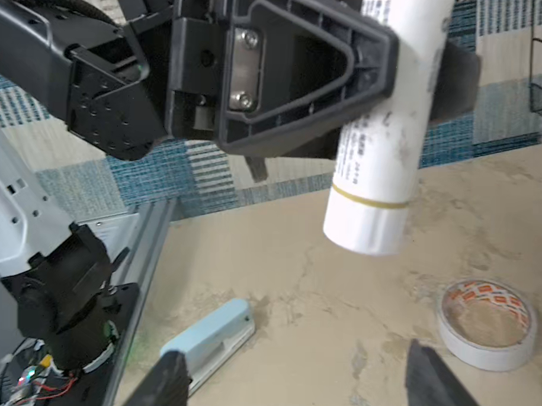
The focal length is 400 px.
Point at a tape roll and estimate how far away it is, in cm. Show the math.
Position in the image: (468, 292)
Edge pixels: (477, 367), (495, 281)
Size in pixels = √((495 − 477)² + (367 − 281)²) = 88 px
Real size ≈ 9.2 cm
Depth = focal length × real size ÷ size in pixels = 400 × 9.2 ÷ 88 = 41.8 cm
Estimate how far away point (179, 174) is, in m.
0.736
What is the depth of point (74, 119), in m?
0.257
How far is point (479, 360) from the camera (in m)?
0.370
